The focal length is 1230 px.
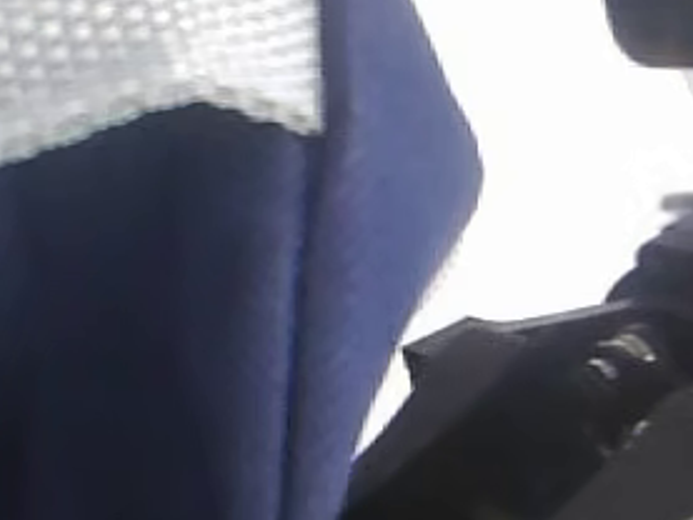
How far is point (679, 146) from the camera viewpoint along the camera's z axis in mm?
870

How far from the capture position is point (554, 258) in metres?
0.66

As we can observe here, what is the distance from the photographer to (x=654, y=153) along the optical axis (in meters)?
0.83

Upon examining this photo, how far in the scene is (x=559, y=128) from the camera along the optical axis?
28.58 inches

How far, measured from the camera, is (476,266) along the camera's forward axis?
596mm
